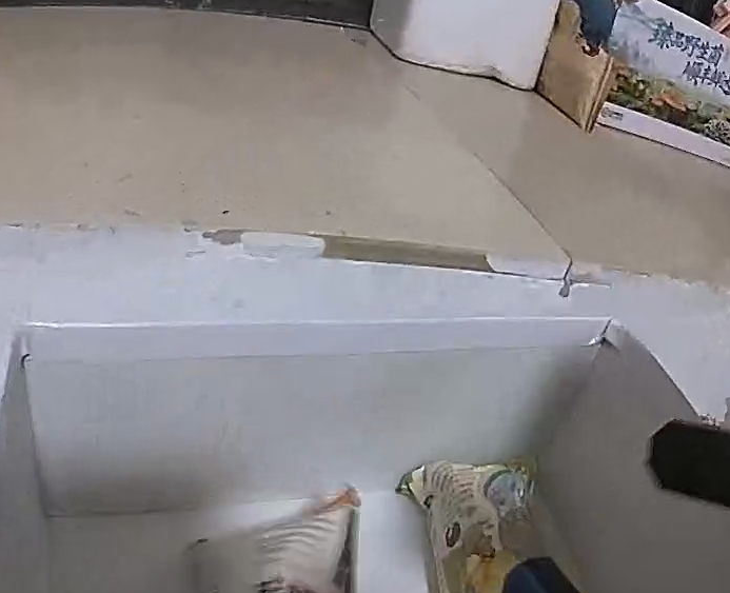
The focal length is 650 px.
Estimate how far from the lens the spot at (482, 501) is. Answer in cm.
Roughly 29.5 centimetres.
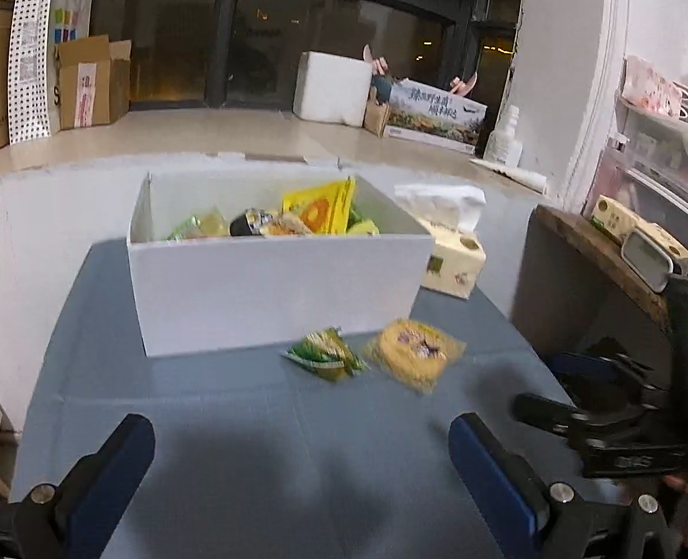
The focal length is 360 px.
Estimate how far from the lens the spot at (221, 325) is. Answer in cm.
Roughly 30.9 centimetres.
